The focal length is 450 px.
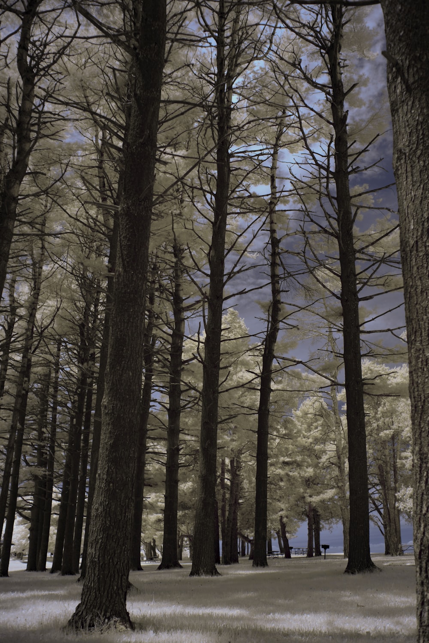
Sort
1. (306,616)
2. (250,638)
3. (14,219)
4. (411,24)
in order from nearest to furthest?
1. (411,24)
2. (250,638)
3. (306,616)
4. (14,219)

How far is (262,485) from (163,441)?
6.44 m

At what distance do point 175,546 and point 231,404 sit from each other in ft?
14.4

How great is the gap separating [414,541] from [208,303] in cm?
782

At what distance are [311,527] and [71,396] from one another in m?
23.1

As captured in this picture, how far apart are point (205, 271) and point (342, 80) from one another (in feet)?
19.6

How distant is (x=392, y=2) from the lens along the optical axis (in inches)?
105

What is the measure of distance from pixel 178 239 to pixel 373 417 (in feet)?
54.4

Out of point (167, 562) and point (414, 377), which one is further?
point (167, 562)

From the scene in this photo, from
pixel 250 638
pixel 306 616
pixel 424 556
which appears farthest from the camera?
pixel 306 616

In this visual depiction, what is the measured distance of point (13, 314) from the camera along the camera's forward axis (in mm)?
7781

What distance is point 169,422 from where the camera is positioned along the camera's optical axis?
1346 centimetres

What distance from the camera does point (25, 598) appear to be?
629 cm

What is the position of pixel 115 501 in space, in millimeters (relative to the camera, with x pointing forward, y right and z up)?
(4227, -923, -1673)

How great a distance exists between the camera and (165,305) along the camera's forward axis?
13.4 metres

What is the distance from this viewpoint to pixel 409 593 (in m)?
5.36

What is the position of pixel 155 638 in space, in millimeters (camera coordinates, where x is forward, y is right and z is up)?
(3395, -437, -2365)

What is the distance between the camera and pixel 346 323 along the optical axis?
914 centimetres

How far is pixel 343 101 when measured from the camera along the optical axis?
33.4 ft

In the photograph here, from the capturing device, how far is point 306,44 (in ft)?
37.8

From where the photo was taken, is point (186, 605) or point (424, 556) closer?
point (424, 556)

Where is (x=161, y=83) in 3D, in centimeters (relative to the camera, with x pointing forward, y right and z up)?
(532, -62, 279)

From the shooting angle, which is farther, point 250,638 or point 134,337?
point 134,337
